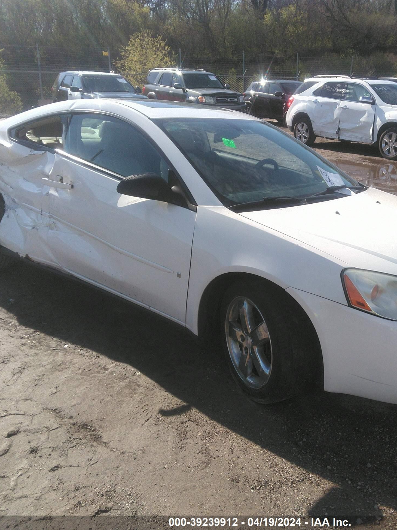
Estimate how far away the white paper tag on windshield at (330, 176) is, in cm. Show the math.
Opposite edges: (317, 166), (345, 185)
Physical size ≈ 24.7 cm
Size in pixels = √((345 - 317)² + (185 - 166)²) = 34 px
Focal length ≈ 510 px
Depth = focal length · physical size / size in pixels = 510 · 24.7 / 34 = 370.5 cm
